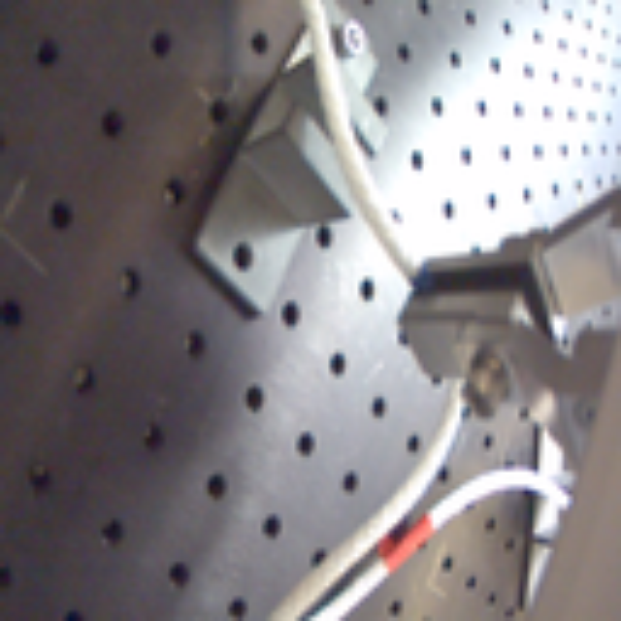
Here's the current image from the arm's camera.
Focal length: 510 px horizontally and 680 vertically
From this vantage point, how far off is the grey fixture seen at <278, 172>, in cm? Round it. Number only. 15
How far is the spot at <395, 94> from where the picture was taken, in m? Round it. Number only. 0.20
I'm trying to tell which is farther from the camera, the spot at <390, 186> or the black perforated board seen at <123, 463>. spot at <390, 186>
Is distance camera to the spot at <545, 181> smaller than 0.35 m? yes
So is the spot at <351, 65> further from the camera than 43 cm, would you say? no
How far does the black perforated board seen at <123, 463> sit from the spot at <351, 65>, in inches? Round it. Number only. 5
